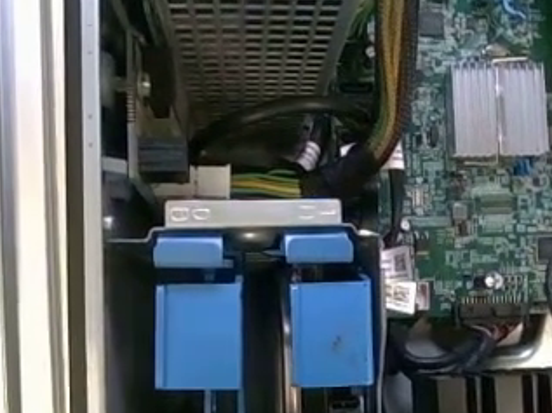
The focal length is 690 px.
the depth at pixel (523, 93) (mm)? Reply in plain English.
Pixel (523, 93) has a depth from the camera of 319 mm.
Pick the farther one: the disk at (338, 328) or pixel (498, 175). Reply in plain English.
Of the disk at (338, 328) and pixel (498, 175), the one with the larger depth is pixel (498, 175).
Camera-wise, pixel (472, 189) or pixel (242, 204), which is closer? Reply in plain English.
Between pixel (472, 189) and pixel (242, 204), the one more in the foreground is pixel (242, 204).
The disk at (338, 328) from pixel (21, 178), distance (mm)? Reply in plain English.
A straight line from the disk at (338, 328) to pixel (21, 178) would be 218 mm long.
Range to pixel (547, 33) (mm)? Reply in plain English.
The depth at pixel (547, 33) is 334 mm.
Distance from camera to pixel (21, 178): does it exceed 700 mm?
Nope
